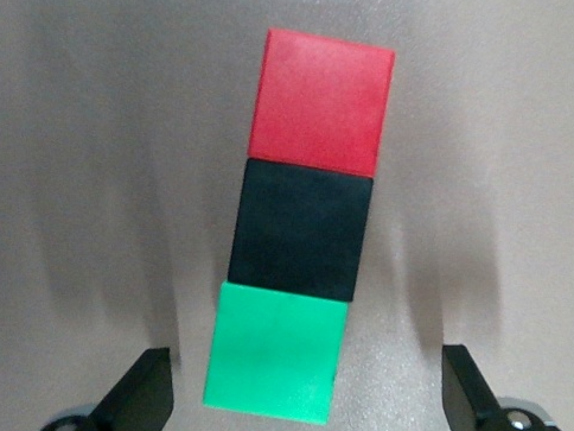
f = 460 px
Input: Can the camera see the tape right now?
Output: no
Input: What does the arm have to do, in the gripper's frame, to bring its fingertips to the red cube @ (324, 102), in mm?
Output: right by 7 / up by 86 / back by 40
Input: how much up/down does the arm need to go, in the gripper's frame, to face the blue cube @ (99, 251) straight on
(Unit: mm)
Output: can't see any blue cube
